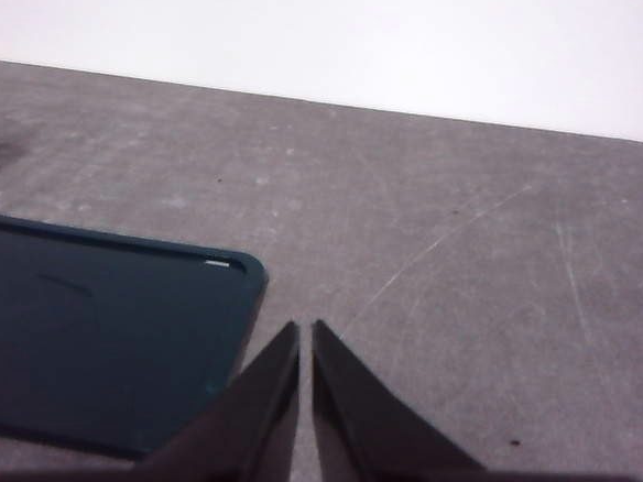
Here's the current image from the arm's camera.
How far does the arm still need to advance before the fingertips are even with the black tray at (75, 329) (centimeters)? Approximately 14.3 centimeters
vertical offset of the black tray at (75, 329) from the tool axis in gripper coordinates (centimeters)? 9.5 centimeters down
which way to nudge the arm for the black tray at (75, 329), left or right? Left
